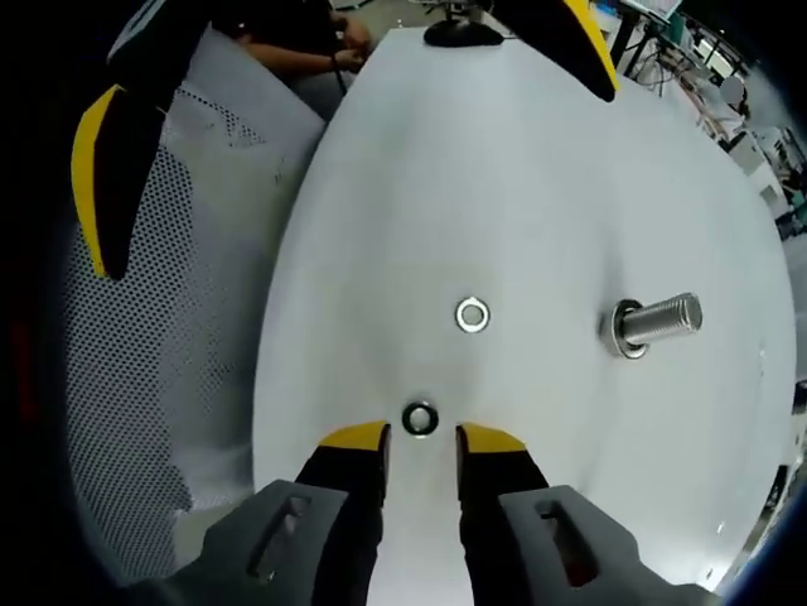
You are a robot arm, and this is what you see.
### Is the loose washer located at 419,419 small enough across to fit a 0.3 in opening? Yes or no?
no

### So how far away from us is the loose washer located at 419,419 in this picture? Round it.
13 cm

